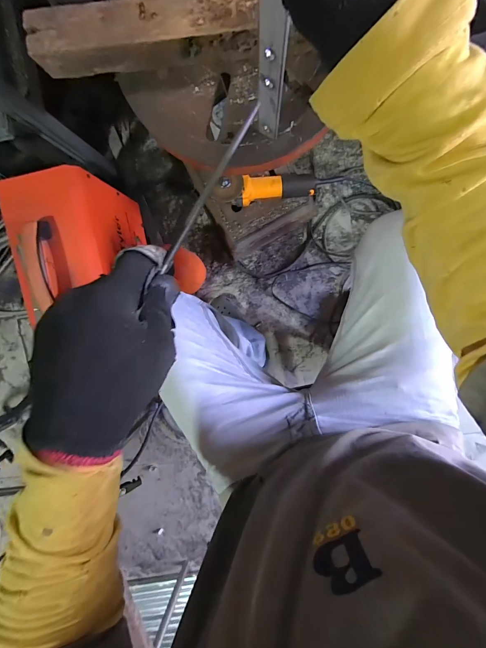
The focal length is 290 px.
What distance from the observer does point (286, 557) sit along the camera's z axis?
22.1cm

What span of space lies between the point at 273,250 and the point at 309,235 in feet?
0.40

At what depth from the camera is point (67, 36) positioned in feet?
1.08

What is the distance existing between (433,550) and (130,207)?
95.1 centimetres

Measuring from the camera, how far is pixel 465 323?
21.7cm

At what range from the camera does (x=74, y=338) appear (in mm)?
201

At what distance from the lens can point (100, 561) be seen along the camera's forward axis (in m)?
0.24

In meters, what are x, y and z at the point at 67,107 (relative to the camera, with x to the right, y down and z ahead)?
(-0.469, -0.578, 0.798)

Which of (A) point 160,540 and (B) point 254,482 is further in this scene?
(A) point 160,540

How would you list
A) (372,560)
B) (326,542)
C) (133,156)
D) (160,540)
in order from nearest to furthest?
(372,560) < (326,542) < (133,156) < (160,540)

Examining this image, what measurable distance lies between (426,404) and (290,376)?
57.9 cm

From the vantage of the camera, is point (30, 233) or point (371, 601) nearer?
point (371, 601)

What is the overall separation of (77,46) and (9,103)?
379 millimetres

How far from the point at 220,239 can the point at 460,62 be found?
840mm

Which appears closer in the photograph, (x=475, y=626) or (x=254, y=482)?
(x=475, y=626)

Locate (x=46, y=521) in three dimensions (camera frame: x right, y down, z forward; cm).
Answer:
(-13.7, 13.8, 20.5)

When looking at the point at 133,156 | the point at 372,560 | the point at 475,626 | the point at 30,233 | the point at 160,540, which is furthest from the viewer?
the point at 160,540

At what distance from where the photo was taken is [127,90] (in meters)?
0.37

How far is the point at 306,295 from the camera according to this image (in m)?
0.97

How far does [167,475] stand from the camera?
1.10m

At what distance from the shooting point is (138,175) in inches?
39.51

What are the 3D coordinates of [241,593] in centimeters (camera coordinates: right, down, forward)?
(-0.1, 19.3, 20.6)

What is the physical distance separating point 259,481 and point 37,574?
253mm
